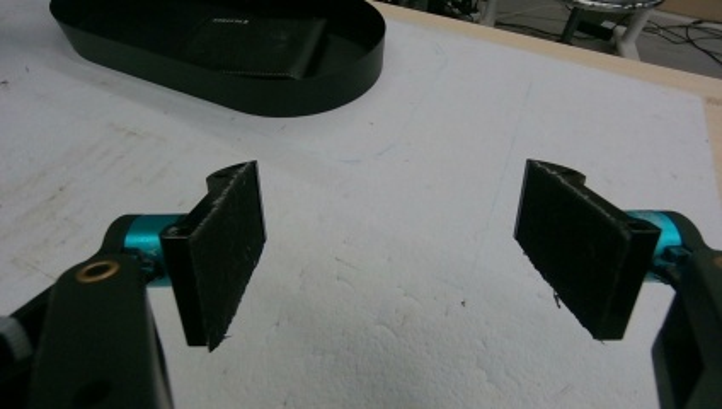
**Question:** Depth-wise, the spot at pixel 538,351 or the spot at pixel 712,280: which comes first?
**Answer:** spot at pixel 712,280

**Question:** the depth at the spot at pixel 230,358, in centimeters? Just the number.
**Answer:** 15.8

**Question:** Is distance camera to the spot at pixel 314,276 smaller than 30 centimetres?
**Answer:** Yes.

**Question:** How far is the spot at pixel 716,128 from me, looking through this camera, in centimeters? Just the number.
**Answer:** 27.4

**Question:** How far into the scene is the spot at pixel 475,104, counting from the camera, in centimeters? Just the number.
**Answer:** 28.0

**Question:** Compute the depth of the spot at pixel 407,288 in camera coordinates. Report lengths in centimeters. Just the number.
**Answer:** 18.1

